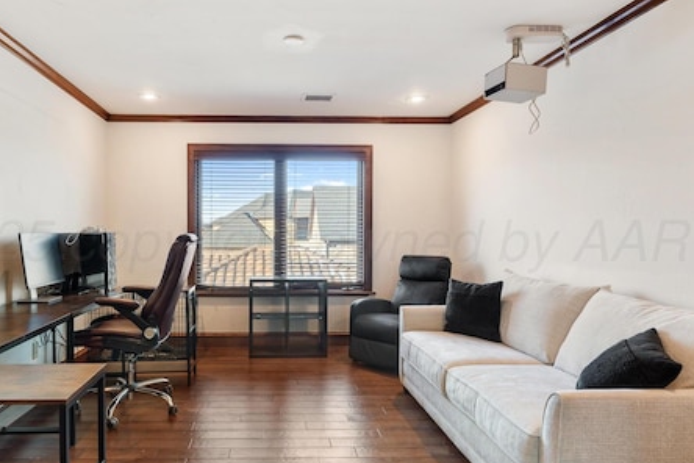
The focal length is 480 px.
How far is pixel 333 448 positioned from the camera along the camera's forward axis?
2.78m

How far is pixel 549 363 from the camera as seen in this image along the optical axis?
3.03m

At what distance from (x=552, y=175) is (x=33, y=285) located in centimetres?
376

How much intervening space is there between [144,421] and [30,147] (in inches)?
85.9

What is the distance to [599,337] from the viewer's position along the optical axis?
2.68 meters

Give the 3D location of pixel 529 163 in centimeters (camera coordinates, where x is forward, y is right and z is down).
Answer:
(411, 144, -54)

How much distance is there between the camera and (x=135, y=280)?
203 inches

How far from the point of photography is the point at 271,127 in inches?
212

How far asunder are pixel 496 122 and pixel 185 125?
10.5 feet

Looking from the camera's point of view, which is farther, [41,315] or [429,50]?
[429,50]

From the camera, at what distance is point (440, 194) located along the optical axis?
571 centimetres

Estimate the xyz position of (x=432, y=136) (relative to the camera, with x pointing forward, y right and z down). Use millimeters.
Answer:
(5693, 946, -1076)

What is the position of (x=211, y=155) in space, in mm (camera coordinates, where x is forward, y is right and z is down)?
(5285, -1531, -852)

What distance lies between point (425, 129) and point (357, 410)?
3435 millimetres

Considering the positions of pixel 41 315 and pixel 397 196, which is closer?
pixel 41 315

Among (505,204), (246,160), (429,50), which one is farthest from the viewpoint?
(246,160)

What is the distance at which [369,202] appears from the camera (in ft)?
18.2

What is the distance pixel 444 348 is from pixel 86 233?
116 inches

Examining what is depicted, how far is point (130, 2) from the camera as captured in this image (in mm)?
2606

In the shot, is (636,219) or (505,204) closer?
(636,219)

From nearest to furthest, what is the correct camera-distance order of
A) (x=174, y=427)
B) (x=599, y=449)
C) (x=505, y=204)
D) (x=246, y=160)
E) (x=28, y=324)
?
(x=599, y=449) → (x=28, y=324) → (x=174, y=427) → (x=505, y=204) → (x=246, y=160)

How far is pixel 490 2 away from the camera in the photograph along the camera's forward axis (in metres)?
2.86

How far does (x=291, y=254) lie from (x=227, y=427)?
107 inches
